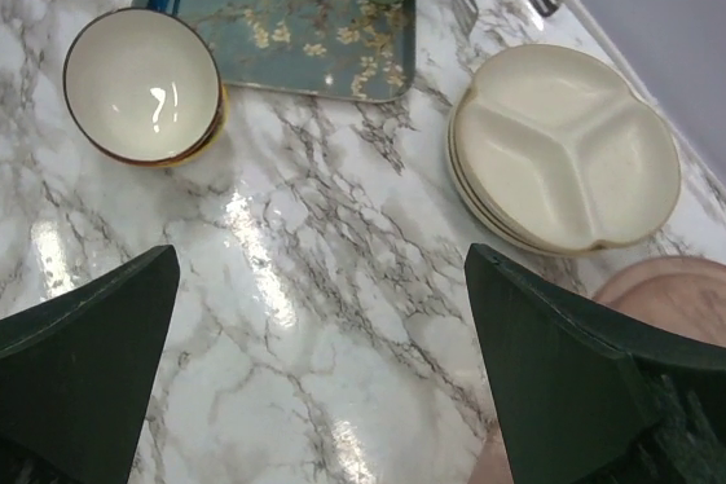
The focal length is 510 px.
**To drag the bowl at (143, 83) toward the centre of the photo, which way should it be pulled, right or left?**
right

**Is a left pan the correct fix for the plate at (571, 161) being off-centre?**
no

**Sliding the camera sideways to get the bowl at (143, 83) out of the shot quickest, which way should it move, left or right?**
right

